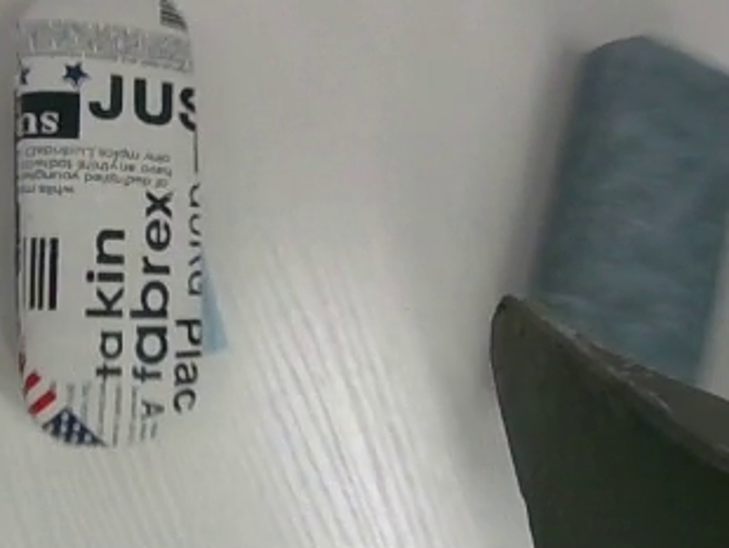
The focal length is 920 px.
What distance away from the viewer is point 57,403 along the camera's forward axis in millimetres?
285

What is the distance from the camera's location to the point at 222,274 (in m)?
0.339

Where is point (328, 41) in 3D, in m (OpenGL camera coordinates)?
(-0.015, 0.092, -0.359)

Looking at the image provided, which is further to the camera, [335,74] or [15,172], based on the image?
[335,74]

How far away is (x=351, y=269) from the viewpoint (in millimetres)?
359

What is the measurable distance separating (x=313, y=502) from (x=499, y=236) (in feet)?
0.421

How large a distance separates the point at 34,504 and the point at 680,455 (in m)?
0.268

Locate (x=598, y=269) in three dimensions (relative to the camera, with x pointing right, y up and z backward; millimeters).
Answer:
(86, 3, -360)

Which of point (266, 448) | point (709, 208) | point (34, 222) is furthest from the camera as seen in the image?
point (709, 208)

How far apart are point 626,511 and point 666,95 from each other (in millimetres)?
295

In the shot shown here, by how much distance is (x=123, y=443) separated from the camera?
0.298 metres

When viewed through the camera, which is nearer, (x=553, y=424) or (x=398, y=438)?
(x=553, y=424)

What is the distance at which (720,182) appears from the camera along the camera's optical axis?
0.382 meters

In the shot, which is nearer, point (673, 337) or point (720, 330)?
point (673, 337)

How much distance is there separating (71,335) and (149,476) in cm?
7.0

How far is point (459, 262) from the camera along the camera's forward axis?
1.232ft

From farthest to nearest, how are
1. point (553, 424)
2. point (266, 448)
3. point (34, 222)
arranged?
point (266, 448) > point (34, 222) > point (553, 424)

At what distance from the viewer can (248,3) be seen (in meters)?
0.347

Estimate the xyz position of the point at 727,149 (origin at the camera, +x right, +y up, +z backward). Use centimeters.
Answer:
(14.1, 5.0, -38.4)

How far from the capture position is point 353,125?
36.2 cm

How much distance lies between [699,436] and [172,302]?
224 millimetres

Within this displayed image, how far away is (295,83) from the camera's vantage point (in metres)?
0.353

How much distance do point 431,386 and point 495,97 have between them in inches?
4.74
